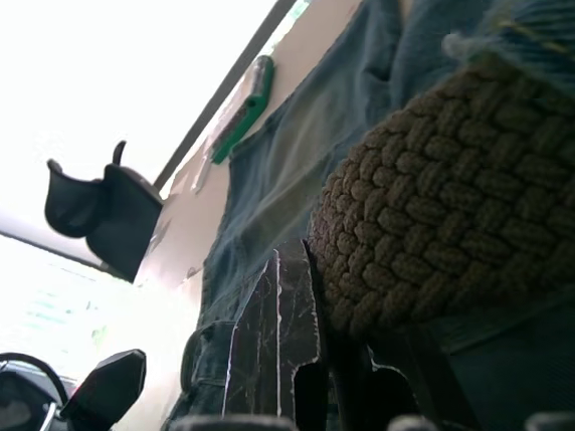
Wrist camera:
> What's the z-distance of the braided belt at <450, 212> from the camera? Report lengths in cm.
Roughly 5.7 centimeters.
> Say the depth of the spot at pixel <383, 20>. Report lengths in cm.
Roughly 29.4 centimeters.
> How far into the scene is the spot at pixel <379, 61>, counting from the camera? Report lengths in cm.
Roughly 26.1 centimeters.
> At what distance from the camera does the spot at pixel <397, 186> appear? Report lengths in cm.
Roughly 6.0 centimeters.
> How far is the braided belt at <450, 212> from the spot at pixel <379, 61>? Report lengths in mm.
Roughly 232 millimeters.
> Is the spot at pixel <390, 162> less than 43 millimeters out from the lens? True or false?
False.
